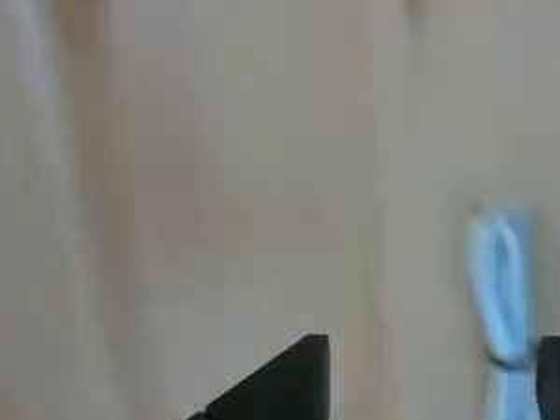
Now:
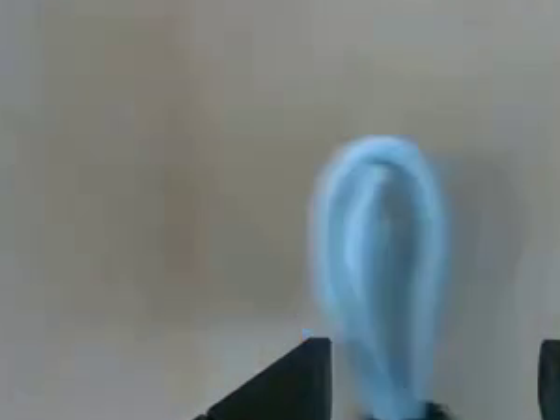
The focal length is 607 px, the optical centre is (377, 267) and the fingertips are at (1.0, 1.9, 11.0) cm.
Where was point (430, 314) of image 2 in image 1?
[521, 303]
